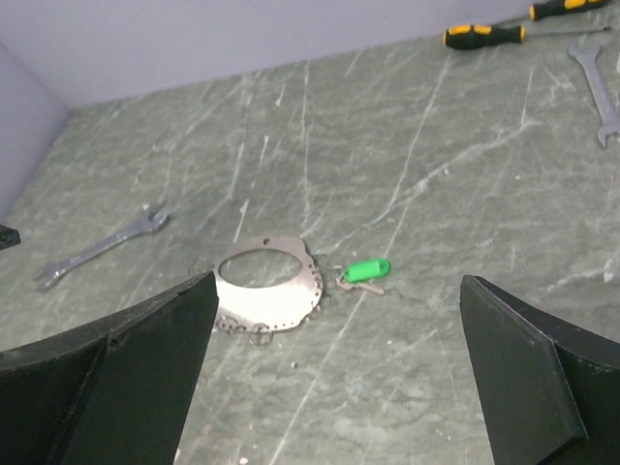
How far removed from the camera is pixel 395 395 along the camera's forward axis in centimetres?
36.4

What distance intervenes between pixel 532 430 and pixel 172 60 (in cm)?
80.6

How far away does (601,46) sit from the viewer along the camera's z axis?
459mm

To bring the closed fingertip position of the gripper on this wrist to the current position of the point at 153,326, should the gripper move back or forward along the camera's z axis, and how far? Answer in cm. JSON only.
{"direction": "back", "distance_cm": 4.2}

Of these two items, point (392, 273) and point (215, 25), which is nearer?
point (392, 273)

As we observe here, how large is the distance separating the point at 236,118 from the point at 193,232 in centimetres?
20.5

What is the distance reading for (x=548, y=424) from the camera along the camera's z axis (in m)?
0.078

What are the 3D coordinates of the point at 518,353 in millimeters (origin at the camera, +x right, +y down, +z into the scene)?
(48, 28, 92)

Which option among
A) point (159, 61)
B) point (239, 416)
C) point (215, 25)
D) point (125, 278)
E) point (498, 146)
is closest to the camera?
point (239, 416)

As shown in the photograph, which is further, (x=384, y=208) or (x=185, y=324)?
(x=384, y=208)

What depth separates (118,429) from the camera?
92 millimetres

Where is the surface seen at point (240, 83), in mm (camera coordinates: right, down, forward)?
(-115, -250, 720)

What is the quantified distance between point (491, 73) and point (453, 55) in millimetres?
68

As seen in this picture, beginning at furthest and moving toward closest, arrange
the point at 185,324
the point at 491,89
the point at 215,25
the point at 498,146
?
the point at 215,25, the point at 491,89, the point at 498,146, the point at 185,324

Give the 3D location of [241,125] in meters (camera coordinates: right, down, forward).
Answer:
(-0.103, -0.164, 0.658)

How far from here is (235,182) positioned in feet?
1.952

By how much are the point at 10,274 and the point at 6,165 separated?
0.247 meters

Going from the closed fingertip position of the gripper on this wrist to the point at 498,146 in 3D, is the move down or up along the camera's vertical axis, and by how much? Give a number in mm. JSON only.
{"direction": "up", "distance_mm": 114}

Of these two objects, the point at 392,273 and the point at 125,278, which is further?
the point at 125,278

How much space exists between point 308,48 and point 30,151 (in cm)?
58.7

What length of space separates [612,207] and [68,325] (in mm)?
653

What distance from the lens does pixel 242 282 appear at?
50.0 centimetres

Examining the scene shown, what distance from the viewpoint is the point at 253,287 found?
1.607 feet

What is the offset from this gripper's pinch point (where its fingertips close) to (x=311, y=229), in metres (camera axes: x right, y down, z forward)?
(-0.008, -0.022, 0.351)

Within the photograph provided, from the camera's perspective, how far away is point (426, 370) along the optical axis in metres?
0.364

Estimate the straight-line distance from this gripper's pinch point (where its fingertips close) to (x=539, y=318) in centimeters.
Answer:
7.1

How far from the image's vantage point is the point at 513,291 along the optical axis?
0.365 metres
